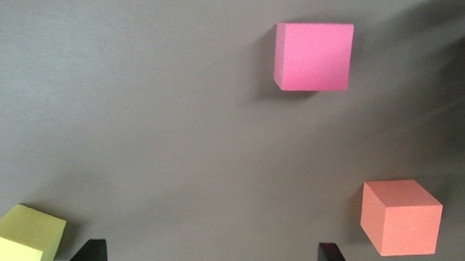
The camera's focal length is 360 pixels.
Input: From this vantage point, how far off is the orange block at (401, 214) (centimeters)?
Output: 36.7
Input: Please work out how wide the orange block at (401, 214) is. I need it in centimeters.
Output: 8.5
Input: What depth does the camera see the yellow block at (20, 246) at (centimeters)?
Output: 37.1
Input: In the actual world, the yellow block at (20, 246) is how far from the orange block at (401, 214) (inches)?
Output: 15.7
